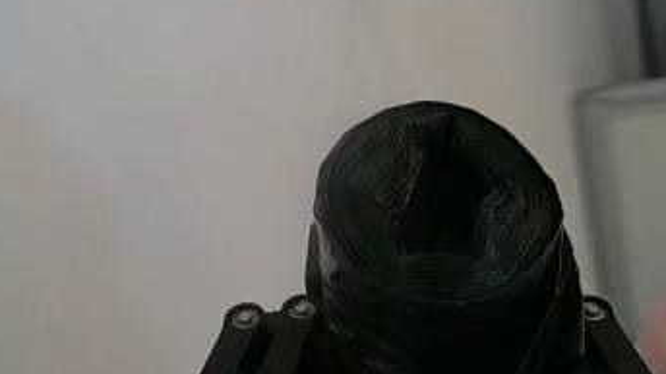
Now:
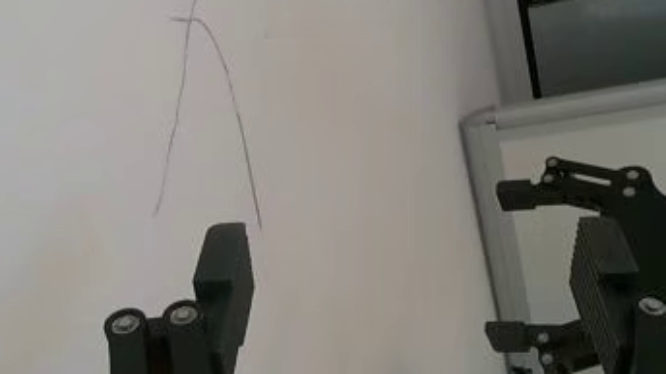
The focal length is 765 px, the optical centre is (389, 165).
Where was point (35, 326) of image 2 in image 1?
[235, 230]
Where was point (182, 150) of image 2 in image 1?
[341, 102]
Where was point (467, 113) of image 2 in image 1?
[581, 90]
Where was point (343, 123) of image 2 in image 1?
[469, 90]
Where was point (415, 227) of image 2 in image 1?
hidden
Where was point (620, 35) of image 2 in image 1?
out of view
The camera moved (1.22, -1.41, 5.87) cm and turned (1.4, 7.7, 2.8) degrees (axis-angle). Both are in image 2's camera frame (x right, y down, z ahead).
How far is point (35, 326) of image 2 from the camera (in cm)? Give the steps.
In image 1: (235, 230)
Lens distortion: small
With the camera's turn undone = (235, 230) rotated by (-1.4, -7.7, -2.8) degrees = (128, 262)
Disparity in x = 128 − 35 = 93 px
Pixels from centre = 128 − 389 = -261 px
Depth = (focal length × move right − pixels from centre × move ahead) / disparity = (765 × 1.22 − (-261) × 5.87) / 93 = (933.3 − (-1532.07)) / 93 = 2465.37 / 93 = 26.5 cm
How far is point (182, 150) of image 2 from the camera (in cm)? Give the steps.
In image 1: (341, 102)
Lens distortion: small
With the camera's turn undone = (341, 102) rotated by (-1.4, -7.7, -2.8) degrees = (234, 125)
Disparity in x = 234 − 182 = 52 px
Pixels from centre = 234 − 389 = -155 px
Depth = (focal length × move right − pixels from centre × move ahead) / disparity = (765 × 1.22 − (-155) × 5.87) / 52 = (933.3 − (-909.85)) / 52 = 1843.15 / 52 = 35.4 cm
